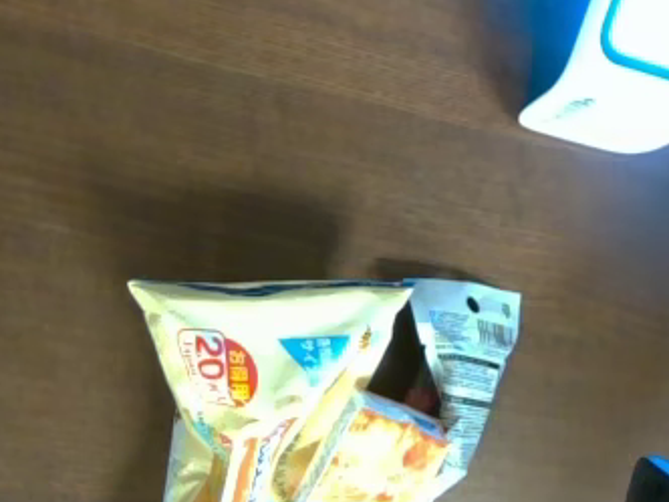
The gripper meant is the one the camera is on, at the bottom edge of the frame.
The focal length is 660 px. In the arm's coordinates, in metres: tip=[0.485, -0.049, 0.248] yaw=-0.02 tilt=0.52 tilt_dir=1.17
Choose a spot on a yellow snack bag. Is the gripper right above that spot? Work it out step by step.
Yellow snack bag: pixel (269, 347)
Where the gripper would land: (214, 358)
Offset right in the picture ≈ 0.024 m
Offset up in the picture ≈ 0.004 m
Picture right, in the arm's axes = (cos(yaw), sin(yaw)) = (cos(-0.02), sin(-0.02)) = (1.000, -0.020)
Picture up, in the arm's axes = (-sin(yaw), cos(yaw)) = (0.020, 1.000)
Move = offset right × picture right + offset up × picture up = 0.024 × (1.000, -0.020) + 0.004 × (0.020, 1.000) = (0.024, 0.004) m
New position = tip + move = (0.485, -0.049) + (0.024, 0.004) = (0.509, -0.045) m
Distance to move = √(0.024² + 0.004²) = 0.024 m
Lined up (within 0.02 m)? 0.024 ≥ 0.02, so no
